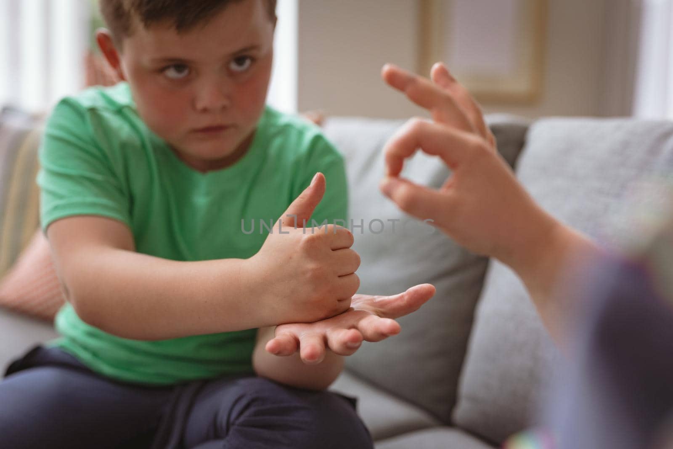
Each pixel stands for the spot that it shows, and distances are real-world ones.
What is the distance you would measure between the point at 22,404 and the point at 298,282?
42 centimetres

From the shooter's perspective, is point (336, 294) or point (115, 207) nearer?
point (336, 294)

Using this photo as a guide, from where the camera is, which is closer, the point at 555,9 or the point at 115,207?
the point at 115,207

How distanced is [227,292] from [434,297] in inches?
17.6

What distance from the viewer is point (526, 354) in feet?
2.50

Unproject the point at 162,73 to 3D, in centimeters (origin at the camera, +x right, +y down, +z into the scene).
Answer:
(-15, -13, 52)

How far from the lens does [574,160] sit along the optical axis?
32.4 inches

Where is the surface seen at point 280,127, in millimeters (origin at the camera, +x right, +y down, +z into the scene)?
(-62, -108, 671)

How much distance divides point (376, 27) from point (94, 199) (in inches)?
57.2

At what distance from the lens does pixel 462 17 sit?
2.26 m

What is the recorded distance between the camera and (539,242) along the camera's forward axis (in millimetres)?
519

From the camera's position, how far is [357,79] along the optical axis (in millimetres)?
1646

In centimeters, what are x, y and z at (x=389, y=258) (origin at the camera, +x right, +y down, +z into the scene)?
(7, 5, 82)

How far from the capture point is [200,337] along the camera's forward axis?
25.2 inches

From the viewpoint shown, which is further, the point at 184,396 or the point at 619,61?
the point at 619,61

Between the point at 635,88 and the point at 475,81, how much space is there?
36.6 inches

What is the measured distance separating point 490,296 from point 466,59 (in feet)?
4.37

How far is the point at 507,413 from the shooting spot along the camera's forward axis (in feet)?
2.55

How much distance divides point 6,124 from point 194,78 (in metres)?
1.43

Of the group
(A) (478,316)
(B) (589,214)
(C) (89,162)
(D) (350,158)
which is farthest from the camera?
(D) (350,158)

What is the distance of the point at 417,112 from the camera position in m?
0.70

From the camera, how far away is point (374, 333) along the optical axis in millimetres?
393

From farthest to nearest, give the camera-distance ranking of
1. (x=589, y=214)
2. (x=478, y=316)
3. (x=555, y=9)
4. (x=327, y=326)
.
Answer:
(x=555, y=9), (x=478, y=316), (x=589, y=214), (x=327, y=326)
